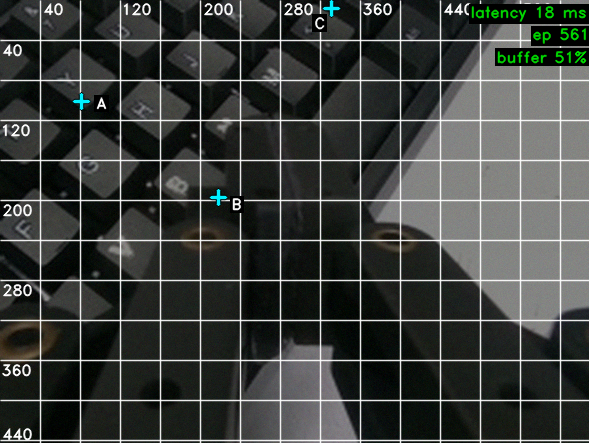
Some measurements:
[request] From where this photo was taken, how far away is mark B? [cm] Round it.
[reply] Approximately 9 cm
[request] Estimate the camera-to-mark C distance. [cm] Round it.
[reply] Approximately 15 cm
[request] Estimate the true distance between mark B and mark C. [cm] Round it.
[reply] Approximately 8 cm
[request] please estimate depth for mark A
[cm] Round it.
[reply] Approximately 12 cm
